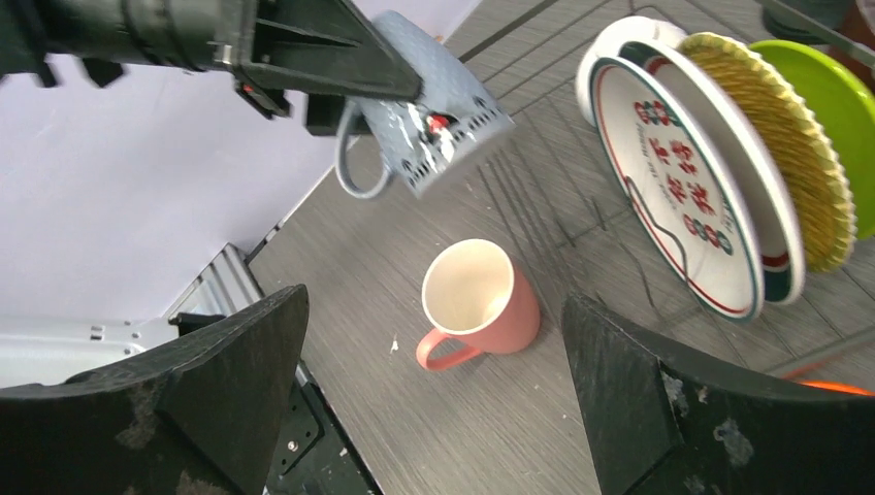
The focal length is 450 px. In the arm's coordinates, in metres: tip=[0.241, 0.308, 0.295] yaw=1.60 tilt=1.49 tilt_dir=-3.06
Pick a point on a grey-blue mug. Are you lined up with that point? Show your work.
Grey-blue mug: at (439, 133)
Where the gripper would land if lowered vertically: (602, 443)
Gap right in the image ≈ -0.007 m
Gap up in the image ≈ 0.102 m
Image right, in the arm's axes = (cos(yaw), sin(yaw)) = (cos(1.60), sin(1.60)) = (-0.029, 1.000)
Image up, in the arm's axes = (-sin(yaw), cos(yaw)) = (-1.000, -0.029)
Move = gap right × image right + gap up × image up = -0.007 × (-0.029, 1.000) + 0.102 × (-1.000, -0.029) = (-0.102, -0.010) m
Goal = tip + move = (0.241, 0.308) + (-0.102, -0.010) = (0.139, 0.298) m
Length of the move = √((-0.102)² + (-0.010)²) = 0.102 m
Lined up (within 0.02 m)? 0.102 ≥ 0.02, so no
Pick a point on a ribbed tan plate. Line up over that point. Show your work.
Ribbed tan plate: at (776, 110)
Where the gripper would land if lowered vertically: (602, 443)
Gap right in the image ≈ 0.150 m
Gap up in the image ≈ 0.123 m
Image right, in the arm's axes = (cos(yaw), sin(yaw)) = (cos(1.60), sin(1.60)) = (-0.029, 1.000)
Image up, in the arm's axes = (-sin(yaw), cos(yaw)) = (-1.000, -0.029)
Move = gap right × image right + gap up × image up = 0.150 × (-0.029, 1.000) + 0.123 × (-1.000, -0.029) = (-0.127, 0.146) m
Goal = tip + move = (0.241, 0.308) + (-0.127, 0.146) = (0.114, 0.454) m
Length of the move = √((-0.127)² + 0.146²) = 0.194 m
Lined up before moving (within 0.02 m)? 0.194 ≥ 0.02, so no
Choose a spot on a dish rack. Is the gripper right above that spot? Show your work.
Dish rack: at (587, 252)
Where the gripper would land if lowered vertically: (602, 443)
Gap right in the image ≈ 0.020 m (measured parallel to the ground, though from here the point appears left of the landing spot)
Gap up in the image ≈ 0.170 m
Image right, in the arm's axes = (cos(yaw), sin(yaw)) = (cos(1.60), sin(1.60)) = (-0.029, 1.000)
Image up, in the arm's axes = (-sin(yaw), cos(yaw)) = (-1.000, -0.029)
Move = gap right × image right + gap up × image up = 0.020 × (-0.029, 1.000) + 0.170 × (-1.000, -0.029) = (-0.171, 0.015) m
Goal = tip + move = (0.241, 0.308) + (-0.171, 0.015) = (0.070, 0.323) m
Length of the move = √((-0.171)² + 0.015²) = 0.172 m
Lined up (within 0.02 m)? 0.172 ≥ 0.02, so no
